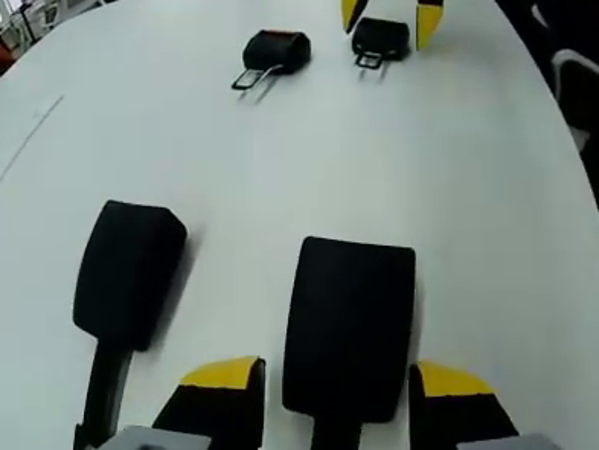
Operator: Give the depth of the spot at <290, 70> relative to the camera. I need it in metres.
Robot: 0.257
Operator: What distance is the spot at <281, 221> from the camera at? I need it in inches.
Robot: 7.2
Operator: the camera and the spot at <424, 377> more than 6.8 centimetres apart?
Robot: Yes.
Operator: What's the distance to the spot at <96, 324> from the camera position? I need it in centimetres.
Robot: 13.7
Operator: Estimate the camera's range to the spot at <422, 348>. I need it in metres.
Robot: 0.138
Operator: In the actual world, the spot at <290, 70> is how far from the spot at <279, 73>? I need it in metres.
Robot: 0.012
